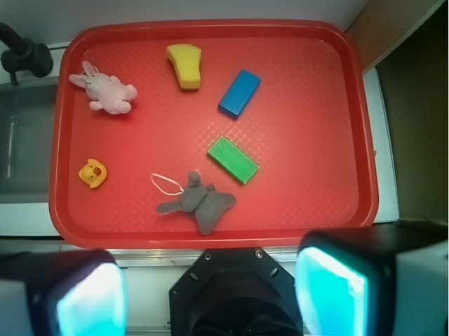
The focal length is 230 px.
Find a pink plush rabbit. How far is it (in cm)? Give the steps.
Pixel: (106, 91)
Edges: (92, 108), (109, 76)
Apparent size = √((109 - 92)² + (108 - 76)²) = 36 px
Actual size ≈ 4.5 cm
Depth = focal length · actual size / apparent size = 230 · 4.5 / 36 = 28.8 cm
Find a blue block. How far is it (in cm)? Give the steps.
Pixel: (239, 92)
Edges: (226, 114), (253, 73)
Apparent size = √((253 - 226)² + (114 - 73)²) = 49 px
Actual size ≈ 6.4 cm
Depth = focal length · actual size / apparent size = 230 · 6.4 / 49 = 30.0 cm
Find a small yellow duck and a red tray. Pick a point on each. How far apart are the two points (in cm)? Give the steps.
Small yellow duck: at (92, 173), depth ≈ 28.2 cm
Red tray: at (316, 139), depth ≈ 29.7 cm
Difference in the image plane ≈ 28.6 cm
Depth difference = 29.7 - 28.2 = 1.5 cm
Straight-line distance = √(difference in the image plane² + depth difference²) = √(28.6² + 1.5²) = 28.6 cm
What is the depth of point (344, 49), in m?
0.302
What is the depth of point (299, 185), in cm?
29.0
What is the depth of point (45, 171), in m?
0.305
